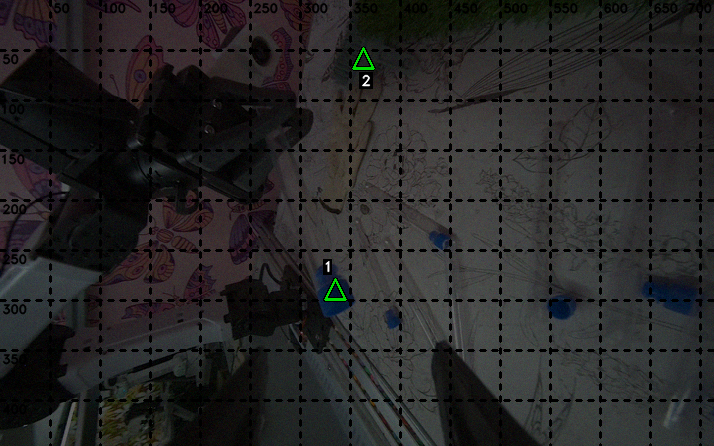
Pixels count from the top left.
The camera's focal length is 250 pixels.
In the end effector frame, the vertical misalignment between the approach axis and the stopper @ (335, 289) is 9 mm up.
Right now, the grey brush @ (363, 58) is 419 mm from the gripper tips.
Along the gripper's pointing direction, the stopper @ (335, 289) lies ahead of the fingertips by 27 mm.
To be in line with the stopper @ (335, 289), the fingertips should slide 8 mm left.
